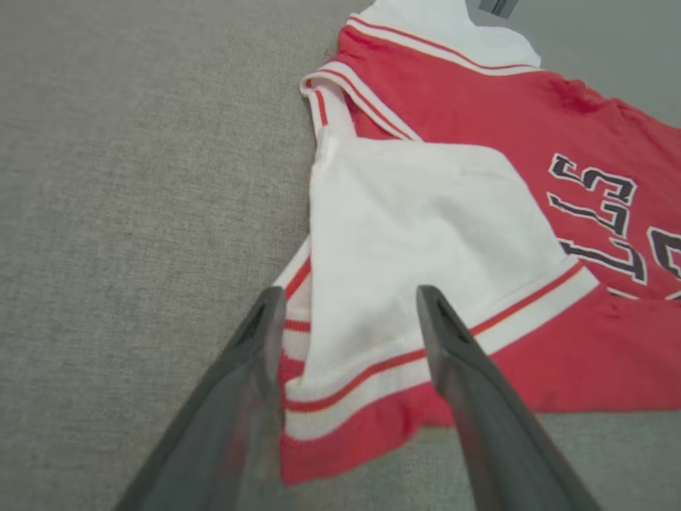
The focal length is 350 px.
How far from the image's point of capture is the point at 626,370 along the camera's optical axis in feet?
0.509

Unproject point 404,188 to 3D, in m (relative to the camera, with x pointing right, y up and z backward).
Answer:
(0.030, 0.031, -0.159)

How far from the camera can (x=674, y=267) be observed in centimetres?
19.6

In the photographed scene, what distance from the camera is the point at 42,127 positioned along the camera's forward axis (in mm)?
154

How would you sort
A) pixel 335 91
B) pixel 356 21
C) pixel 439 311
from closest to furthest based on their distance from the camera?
pixel 439 311, pixel 335 91, pixel 356 21

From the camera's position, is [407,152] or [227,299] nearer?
[227,299]

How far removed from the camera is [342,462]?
11.7cm

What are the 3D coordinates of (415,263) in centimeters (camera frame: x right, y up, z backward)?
(3.2, -0.4, -14.7)

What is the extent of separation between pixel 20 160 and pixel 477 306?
7.89 inches

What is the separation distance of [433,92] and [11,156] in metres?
0.212

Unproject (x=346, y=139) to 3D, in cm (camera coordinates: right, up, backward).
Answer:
(0.3, 5.7, -17.2)

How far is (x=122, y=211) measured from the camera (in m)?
0.143

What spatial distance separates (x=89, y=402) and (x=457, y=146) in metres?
0.186

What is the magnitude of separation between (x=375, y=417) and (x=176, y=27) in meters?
0.234

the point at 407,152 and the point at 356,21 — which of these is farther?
the point at 356,21

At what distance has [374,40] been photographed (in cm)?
22.2

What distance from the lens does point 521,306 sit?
15.0 centimetres

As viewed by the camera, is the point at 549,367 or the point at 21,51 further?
the point at 21,51

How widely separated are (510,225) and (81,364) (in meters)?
0.178

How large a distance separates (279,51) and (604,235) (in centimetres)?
22.2

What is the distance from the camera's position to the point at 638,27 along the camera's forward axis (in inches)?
24.58

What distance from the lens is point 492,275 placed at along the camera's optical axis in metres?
0.153

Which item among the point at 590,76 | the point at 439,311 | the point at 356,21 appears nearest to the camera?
the point at 439,311
